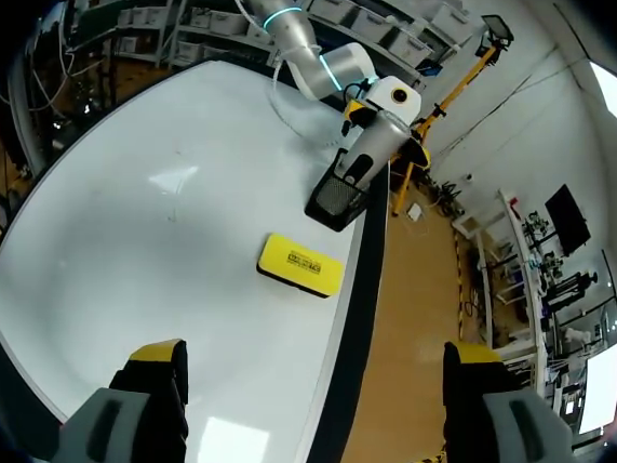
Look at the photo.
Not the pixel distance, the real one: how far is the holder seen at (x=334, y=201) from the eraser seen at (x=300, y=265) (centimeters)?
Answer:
10.4 centimetres
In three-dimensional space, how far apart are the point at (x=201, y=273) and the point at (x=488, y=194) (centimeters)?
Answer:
325.0 centimetres
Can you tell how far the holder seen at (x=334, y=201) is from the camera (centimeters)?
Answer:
32.4 centimetres
